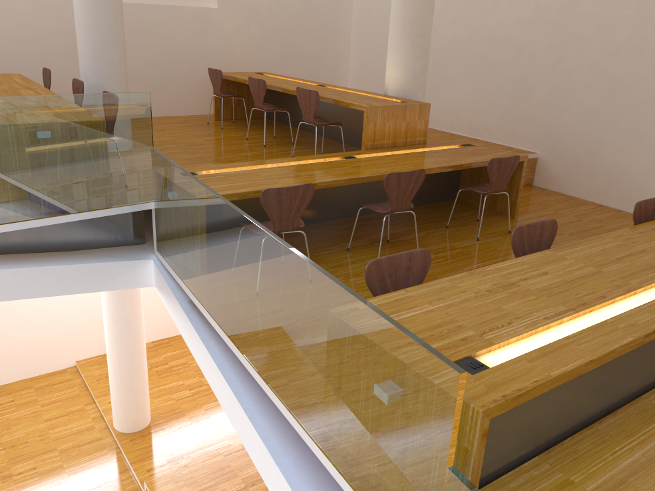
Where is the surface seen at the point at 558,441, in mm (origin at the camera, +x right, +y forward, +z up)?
(830, 2122, -704)

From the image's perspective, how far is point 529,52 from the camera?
6601mm

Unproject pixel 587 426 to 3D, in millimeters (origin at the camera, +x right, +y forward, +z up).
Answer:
(979, 2225, -683)

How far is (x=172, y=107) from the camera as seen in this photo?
7864 millimetres

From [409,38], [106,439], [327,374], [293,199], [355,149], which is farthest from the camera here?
[106,439]

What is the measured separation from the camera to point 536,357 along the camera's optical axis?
80.0 inches

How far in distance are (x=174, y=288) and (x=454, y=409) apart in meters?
2.78

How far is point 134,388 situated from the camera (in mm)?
6702

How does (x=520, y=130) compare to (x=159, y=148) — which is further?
(x=520, y=130)

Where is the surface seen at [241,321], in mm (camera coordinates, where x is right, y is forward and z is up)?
(-444, 3037, -392)

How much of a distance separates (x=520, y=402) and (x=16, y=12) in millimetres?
6898

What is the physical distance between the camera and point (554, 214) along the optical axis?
577cm

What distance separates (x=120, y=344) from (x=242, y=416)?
3.86 metres

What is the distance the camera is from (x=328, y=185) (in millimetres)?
4166

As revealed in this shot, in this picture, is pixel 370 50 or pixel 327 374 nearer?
pixel 327 374

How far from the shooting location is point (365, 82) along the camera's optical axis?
355 inches

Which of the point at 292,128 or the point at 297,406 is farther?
the point at 292,128

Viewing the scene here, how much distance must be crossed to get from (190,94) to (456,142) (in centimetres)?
392

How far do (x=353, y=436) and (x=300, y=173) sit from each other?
2490 millimetres

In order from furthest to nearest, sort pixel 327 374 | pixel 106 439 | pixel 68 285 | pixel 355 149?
pixel 106 439, pixel 355 149, pixel 68 285, pixel 327 374

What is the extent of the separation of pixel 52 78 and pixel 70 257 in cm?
377

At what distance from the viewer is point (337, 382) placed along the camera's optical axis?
2222 millimetres

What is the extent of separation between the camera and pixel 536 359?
2019 millimetres
